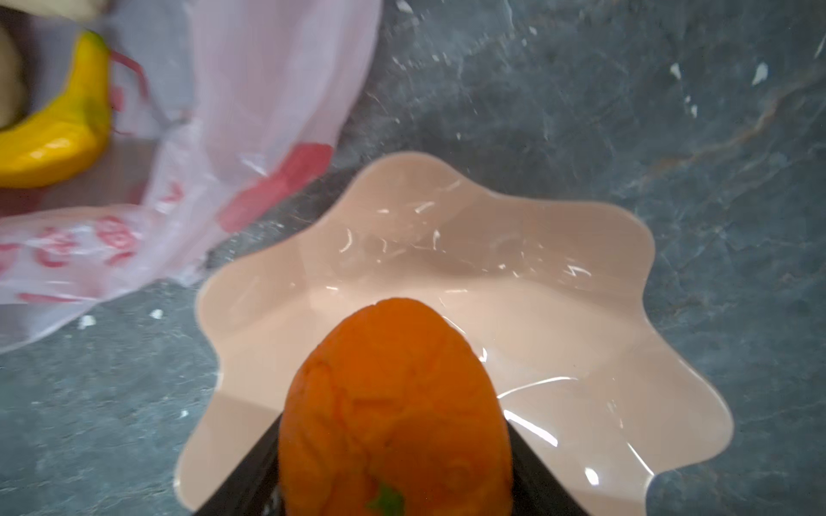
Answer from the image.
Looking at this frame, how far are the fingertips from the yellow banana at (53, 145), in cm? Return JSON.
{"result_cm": 23.5}

